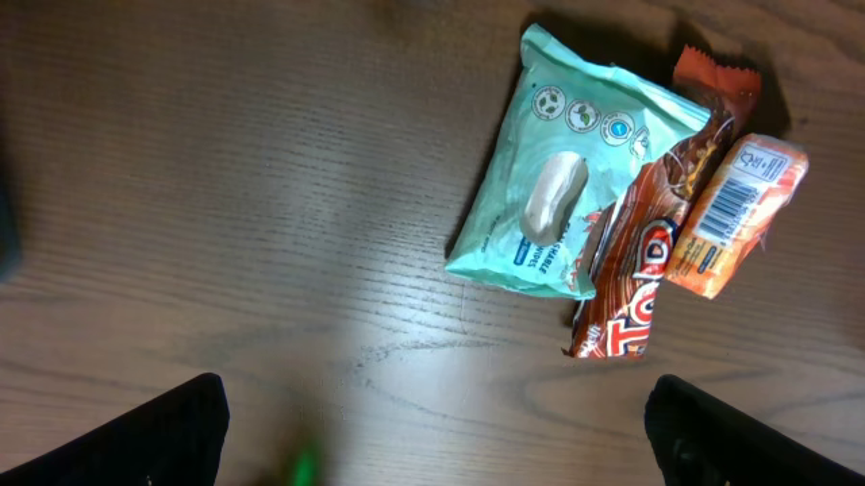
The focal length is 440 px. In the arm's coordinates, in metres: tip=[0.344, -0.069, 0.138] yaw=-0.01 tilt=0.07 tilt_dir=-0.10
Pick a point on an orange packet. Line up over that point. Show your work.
Orange packet: pixel (749, 191)
Going straight down, the gripper lands at: (415, 181)
Error right in the picture: about 0.154 m
Error up in the picture: about 0.007 m (as if seen from straight overhead; perspective puts the point's pixel below the landing spot)
Picture right, in the arm's axes = (cos(yaw), sin(yaw)) = (cos(-0.01), sin(-0.01)) = (1.000, -0.010)
Picture up, in the arm's axes = (-sin(yaw), cos(yaw)) = (0.010, 1.000)
Move = error right * picture right + error up * picture up = 0.154 * (1.000, -0.010) + 0.007 * (0.010, 1.000) = (0.154, 0.005) m
Goal = tip + move = (0.344, -0.069) + (0.154, 0.005) = (0.498, -0.064) m
Length of the move = sqrt(0.154^2 + 0.005^2) = 0.154 m
Already lined up (within 0.02 m)? 0.154 >= 0.02, so no
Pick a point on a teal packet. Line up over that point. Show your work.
Teal packet: pixel (592, 123)
Going straight down, the gripper lands at: (415, 181)
Error right in the picture: about 0.072 m
Error up in the picture: about 0.038 m
Picture right, in the arm's axes = (cos(yaw), sin(yaw)) = (cos(-0.01), sin(-0.01)) = (1.000, -0.010)
Picture up, in the arm's axes = (-sin(yaw), cos(yaw)) = (0.010, 1.000)
Move = error right * picture right + error up * picture up = 0.072 * (1.000, -0.010) + 0.038 * (0.010, 1.000) = (0.072, 0.037) m
Goal = tip + move = (0.344, -0.069) + (0.072, 0.037) = (0.416, -0.032) m
Length of the move = sqrt(0.072^2 + 0.037^2) = 0.081 m
Already lined up (within 0.02 m)? 0.081 >= 0.02, so no
